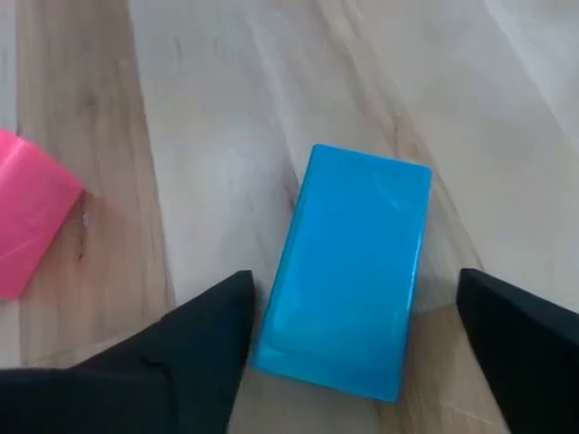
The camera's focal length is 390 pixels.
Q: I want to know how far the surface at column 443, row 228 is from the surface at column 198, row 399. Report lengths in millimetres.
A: approx 80 mm
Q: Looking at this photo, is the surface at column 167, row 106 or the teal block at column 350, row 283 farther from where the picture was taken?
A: The surface at column 167, row 106.
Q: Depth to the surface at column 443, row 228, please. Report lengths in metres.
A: Looks like 0.113 m.
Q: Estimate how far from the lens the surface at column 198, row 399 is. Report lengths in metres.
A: Around 0.071 m.
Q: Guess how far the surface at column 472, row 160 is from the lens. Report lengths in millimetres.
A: Roughly 120 mm from the viewpoint.
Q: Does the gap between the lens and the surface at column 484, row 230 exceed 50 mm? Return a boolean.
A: True
